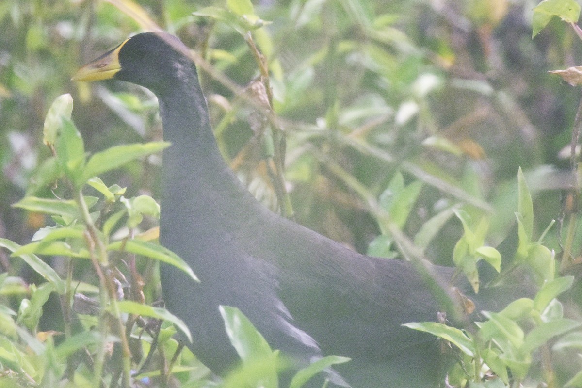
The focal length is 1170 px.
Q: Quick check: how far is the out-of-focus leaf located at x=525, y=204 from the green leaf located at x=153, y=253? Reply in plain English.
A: I get 168 millimetres.
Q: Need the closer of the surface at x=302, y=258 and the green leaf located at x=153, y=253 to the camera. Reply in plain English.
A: The green leaf located at x=153, y=253 is the nearer one.
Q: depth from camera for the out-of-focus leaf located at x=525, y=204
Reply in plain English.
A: Roughly 508 millimetres from the viewpoint.
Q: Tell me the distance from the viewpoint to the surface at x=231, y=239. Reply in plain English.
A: Close to 576 millimetres.
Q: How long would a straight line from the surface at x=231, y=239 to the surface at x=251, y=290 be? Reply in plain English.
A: Just about 29 millimetres.
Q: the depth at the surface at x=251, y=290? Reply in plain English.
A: Maybe 565 millimetres.
